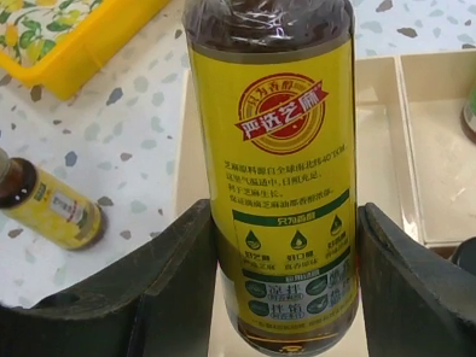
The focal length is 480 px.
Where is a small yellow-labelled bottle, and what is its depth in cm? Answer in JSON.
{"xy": [18, 188], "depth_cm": 30.4}
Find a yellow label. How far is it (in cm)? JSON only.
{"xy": [278, 116], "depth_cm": 10.0}
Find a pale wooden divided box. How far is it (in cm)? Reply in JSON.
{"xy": [450, 191], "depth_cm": 38.9}
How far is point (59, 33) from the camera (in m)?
0.47
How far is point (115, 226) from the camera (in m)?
0.41
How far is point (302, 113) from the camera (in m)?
0.10
